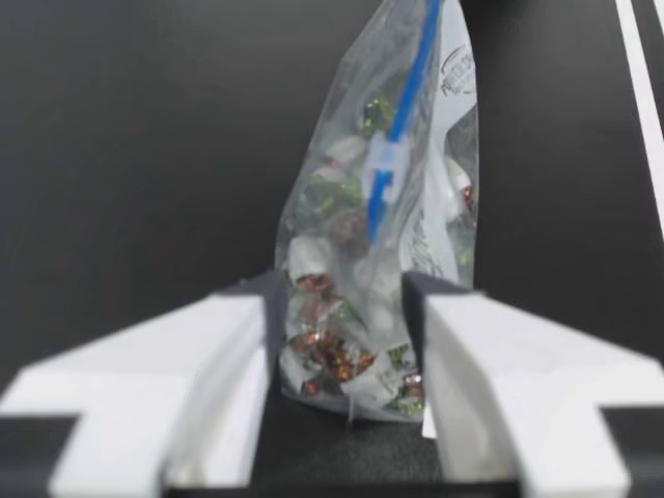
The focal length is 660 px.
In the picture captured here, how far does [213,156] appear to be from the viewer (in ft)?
1.053

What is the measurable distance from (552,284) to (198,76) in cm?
21.0

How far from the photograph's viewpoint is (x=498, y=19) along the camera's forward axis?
0.429m

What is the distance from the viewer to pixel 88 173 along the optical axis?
30.9cm

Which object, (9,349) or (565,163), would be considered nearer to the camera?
(9,349)

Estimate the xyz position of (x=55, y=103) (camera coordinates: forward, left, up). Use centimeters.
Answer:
(33.3, 15.0, 7.2)

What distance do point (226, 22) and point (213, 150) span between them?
0.100 metres

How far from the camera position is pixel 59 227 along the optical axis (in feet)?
0.954

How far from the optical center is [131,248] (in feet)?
0.943

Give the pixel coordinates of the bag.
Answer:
[374,240]

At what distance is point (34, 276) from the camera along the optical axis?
276 mm

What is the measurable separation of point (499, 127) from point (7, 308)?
0.848ft

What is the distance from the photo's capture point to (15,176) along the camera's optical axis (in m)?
0.304

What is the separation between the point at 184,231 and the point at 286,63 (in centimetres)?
12.2

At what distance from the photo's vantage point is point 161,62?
0.356 metres

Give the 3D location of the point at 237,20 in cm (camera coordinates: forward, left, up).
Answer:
(38.2, 6.7, 13.0)
